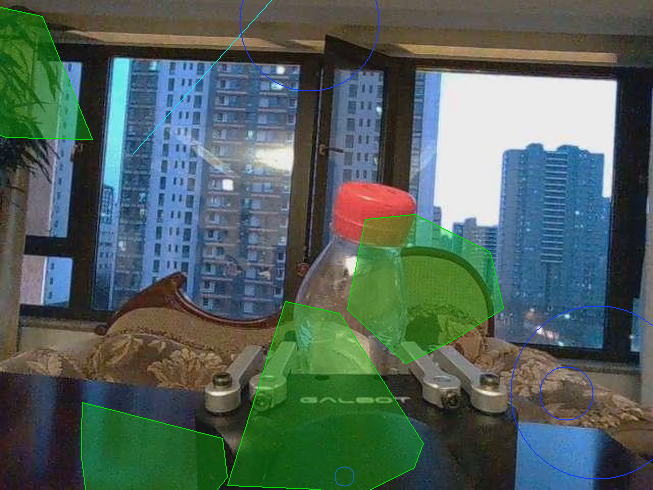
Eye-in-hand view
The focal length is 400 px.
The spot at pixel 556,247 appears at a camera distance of 2.35 metres.
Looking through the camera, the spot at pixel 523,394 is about 1.06 metres away.
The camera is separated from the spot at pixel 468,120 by 2.37 metres.
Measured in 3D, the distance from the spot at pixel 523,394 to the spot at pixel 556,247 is 1.59 metres.
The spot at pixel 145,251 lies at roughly 2.48 metres from the camera.
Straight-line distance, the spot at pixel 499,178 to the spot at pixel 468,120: 0.38 metres.
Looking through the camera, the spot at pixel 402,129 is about 2.37 metres away.
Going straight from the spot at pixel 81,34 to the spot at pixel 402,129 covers 1.99 metres.
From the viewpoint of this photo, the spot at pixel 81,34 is 2.35 metres away.
